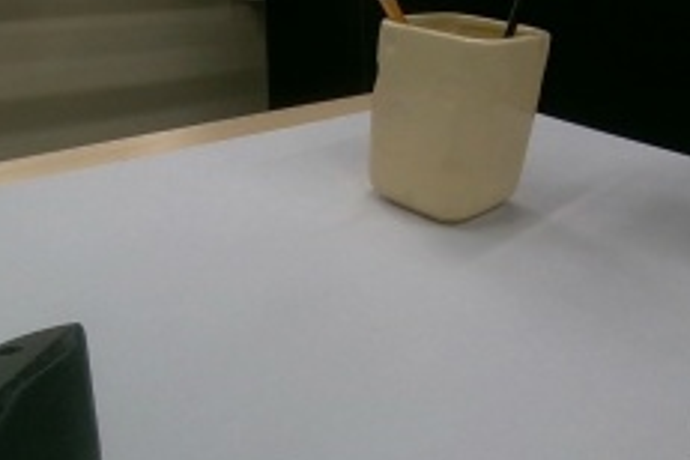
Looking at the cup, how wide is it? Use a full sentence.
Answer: The cup has a width of 10cm.
